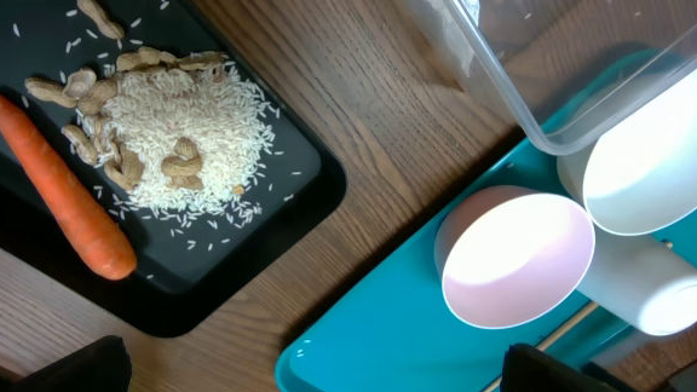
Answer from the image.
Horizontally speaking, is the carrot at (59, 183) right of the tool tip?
no

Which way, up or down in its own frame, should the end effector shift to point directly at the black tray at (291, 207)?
down

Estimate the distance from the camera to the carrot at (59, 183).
24.5 cm

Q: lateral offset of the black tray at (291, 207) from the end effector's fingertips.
left 2.0 cm

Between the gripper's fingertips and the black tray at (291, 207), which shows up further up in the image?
the black tray at (291, 207)

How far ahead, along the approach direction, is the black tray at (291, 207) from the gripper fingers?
19.8 cm

